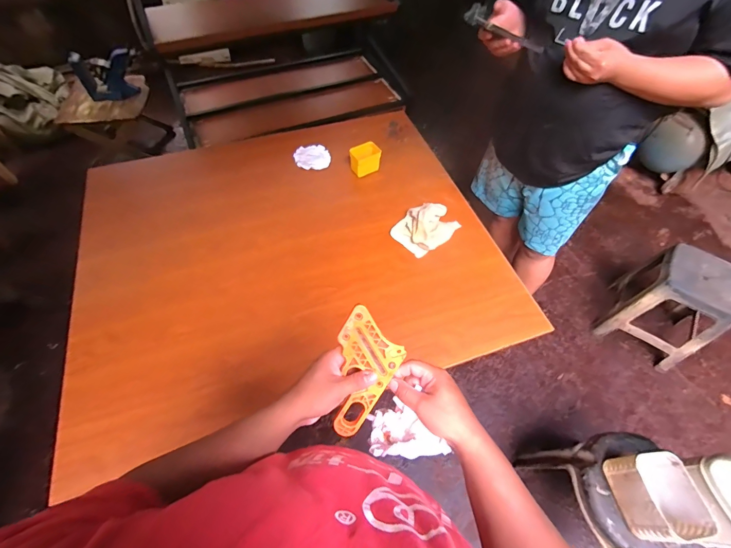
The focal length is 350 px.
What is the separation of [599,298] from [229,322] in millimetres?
1681

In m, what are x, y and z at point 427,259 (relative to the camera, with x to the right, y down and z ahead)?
(0.212, -0.050, 1.200)

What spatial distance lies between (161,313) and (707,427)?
82.07 inches

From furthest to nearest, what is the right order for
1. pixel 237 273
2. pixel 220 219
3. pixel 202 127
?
pixel 202 127
pixel 220 219
pixel 237 273

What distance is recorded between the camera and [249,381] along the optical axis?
3.225 feet

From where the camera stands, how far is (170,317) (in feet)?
3.346

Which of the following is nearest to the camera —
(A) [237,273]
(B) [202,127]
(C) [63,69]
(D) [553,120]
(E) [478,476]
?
(E) [478,476]

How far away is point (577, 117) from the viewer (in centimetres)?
88.7

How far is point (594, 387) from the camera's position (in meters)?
1.467

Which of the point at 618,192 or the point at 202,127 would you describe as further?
the point at 618,192

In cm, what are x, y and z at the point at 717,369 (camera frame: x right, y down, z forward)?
(158.0, 43.0, 158.1)

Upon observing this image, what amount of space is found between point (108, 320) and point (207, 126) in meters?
1.169

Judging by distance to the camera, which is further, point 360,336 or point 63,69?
point 63,69

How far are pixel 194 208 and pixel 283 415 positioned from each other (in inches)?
42.70

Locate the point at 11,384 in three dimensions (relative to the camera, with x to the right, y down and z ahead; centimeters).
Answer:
(-138.6, 43.1, 137.8)

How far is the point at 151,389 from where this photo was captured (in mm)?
930

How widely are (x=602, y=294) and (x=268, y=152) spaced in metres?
1.693

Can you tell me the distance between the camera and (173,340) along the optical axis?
3.257 ft

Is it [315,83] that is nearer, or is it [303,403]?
[303,403]

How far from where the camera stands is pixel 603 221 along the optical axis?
2015mm

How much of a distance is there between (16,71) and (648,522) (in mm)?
3226

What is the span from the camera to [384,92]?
2.027 metres

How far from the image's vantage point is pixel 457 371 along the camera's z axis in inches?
59.60
